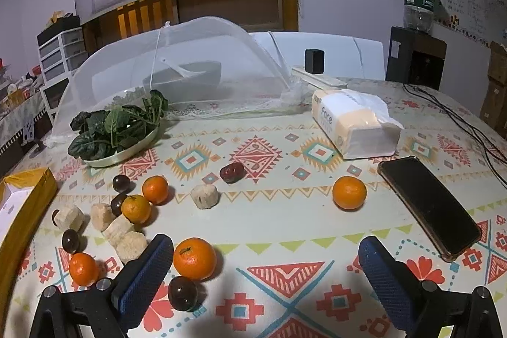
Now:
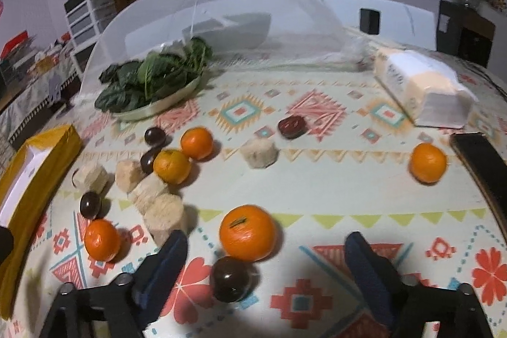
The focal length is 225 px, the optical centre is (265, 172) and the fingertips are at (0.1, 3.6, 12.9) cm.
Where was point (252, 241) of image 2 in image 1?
[196, 264]
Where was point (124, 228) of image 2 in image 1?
[100, 260]
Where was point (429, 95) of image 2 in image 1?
[353, 132]
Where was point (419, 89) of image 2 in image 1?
[343, 128]
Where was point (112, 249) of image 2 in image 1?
[92, 275]
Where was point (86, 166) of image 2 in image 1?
[65, 207]
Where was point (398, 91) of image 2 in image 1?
[329, 131]
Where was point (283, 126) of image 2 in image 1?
[224, 173]
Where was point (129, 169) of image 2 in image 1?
[102, 212]
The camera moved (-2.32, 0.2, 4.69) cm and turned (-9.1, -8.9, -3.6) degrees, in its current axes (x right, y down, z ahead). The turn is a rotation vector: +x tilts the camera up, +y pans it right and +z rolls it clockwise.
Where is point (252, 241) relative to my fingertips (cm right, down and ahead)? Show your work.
Match in image 1: (196, 264)
Lens distortion: too large to triangulate
Estimated depth ≈ 12.3 cm
Right of the camera = (x - centre x) × depth / focal length = (252 - 265) × 12.3 / 225 = -0.7 cm
Down from the camera = (y - centre y) × depth / focal length = (241 - 172) × 12.3 / 225 = 3.8 cm
Offset = (right, down, depth) - fingertips = (-0.7, 3.8, 12.3) - (0.1, 3.6, 12.9) = (-0.8, 0.2, -0.6) cm
Between the fingers? yes
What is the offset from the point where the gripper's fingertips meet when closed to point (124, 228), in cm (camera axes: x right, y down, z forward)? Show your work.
Match in image 1: (100, 260)
Lens distortion: too large to triangulate
Estimated depth ≈ 16.6 cm
Right of the camera ≈ -12.5 cm
Down from the camera ≈ 5.0 cm
Offset = (right, down, depth) - fingertips = (-12.5, 5.0, 16.6) - (0.1, 3.6, 12.9) = (-12.6, 1.4, 3.7) cm
Between the fingers? no
